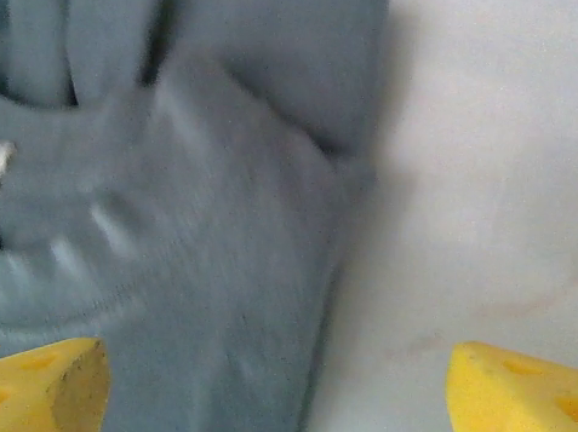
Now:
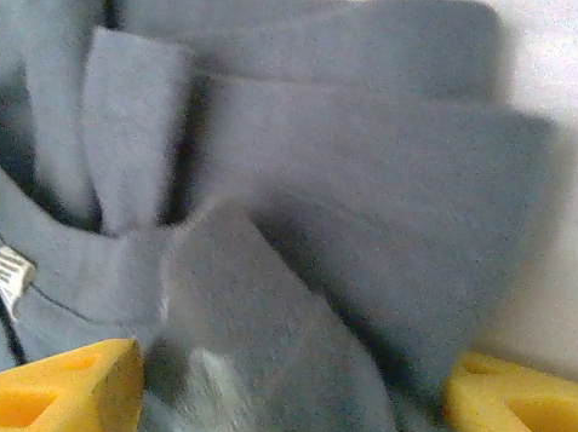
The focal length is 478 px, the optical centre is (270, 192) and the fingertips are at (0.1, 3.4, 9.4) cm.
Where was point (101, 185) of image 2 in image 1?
[79, 77]
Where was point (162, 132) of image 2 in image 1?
[143, 24]
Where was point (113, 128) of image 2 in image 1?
[97, 26]
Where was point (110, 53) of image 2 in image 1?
out of view
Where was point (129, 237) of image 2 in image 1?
[111, 103]
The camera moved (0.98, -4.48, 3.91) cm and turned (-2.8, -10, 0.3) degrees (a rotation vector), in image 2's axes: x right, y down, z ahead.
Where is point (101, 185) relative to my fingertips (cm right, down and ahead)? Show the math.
In image 1: (79, 77)
Lens distortion: small
With the camera's turn undone = (79, 77) rotated by (2.8, 10, -0.3) degrees = (168, 59)
Parallax in y = 59 - 185 = -126 px
Pixels from centre = 59 - 192 = -133 px
Depth = (focal length * move down - pixels from centre * move ahead) / parallax = (478 * (-4.48) - (-133) * 3.91) / (-126) = (-2141.44 - (-520.03)) / (-126) = -1621.41 / (-126) = 12.9 cm
Right of the camera = (x - centre x) * depth / focal length = (101 - 270) * 12.9 / 478 = -4.6 cm
Down from the camera = (y - centre y) * depth / focal length = (185 - 192) * 12.9 / 478 = -0.2 cm
From the fingertips = (right, down, depth) - fingertips = (-4.6, -0.2, 12.9) - (0.1, 3.4, 9.4) = (-4.7, -3.6, 3.5) cm
Between the fingers? no
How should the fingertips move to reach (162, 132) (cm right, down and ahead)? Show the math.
In image 1: (143, 24)
Lens distortion: small
With the camera's turn undone = (143, 24) rotated by (2.8, 10, -0.3) degrees = (227, 3)
Parallax in y = 3 - 132 = -129 px
Pixels from centre = 3 - 192 = -189 px
Depth = (focal length * move down - pixels from centre * move ahead) / parallax = (478 * (-4.48) - (-189) * 3.91) / (-129) = (-2141.44 - (-738.99)) / (-129) = -1402.45 / (-129) = 10.9 cm
Right of the camera = (x - centre x) * depth / focal length = (162 - 270) * 10.9 / 478 = -2.5 cm
Down from the camera = (y - centre y) * depth / focal length = (132 - 192) * 10.9 / 478 = -1.4 cm
From the fingertips = (right, down, depth) - fingertips = (-2.5, -1.4, 10.9) - (0.1, 3.4, 9.4) = (-2.6, -4.8, 1.5) cm
Between the fingers? no
